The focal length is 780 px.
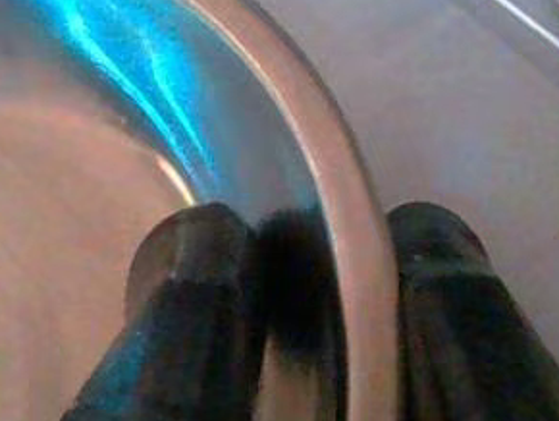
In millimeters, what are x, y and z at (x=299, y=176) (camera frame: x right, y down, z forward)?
(2, -4, 88)

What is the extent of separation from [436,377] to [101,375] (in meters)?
0.03

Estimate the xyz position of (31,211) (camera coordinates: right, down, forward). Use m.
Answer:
(-0.040, 0.000, 0.125)

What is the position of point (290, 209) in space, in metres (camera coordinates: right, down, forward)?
(0.001, 0.000, 0.092)

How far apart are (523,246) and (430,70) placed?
36mm

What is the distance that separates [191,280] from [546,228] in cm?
5.8

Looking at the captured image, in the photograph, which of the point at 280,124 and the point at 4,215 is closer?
the point at 280,124

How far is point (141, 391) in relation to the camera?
64 millimetres

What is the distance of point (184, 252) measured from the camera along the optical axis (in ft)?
0.26

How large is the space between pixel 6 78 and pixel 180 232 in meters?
0.06

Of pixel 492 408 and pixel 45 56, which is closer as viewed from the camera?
pixel 492 408

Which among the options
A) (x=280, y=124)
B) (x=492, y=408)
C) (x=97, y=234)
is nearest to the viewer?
(x=492, y=408)

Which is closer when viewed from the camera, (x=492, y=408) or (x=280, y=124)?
(x=492, y=408)

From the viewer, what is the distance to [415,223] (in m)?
0.09

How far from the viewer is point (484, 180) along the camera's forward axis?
0.12 metres

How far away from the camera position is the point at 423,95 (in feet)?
0.42

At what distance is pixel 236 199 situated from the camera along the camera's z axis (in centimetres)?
10.8

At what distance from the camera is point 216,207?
92 mm

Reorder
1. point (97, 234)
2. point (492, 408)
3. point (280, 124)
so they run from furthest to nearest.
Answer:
point (97, 234) → point (280, 124) → point (492, 408)

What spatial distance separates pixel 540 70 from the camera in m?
0.12

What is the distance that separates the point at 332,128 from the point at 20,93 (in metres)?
0.07

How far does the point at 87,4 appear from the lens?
4.47 inches
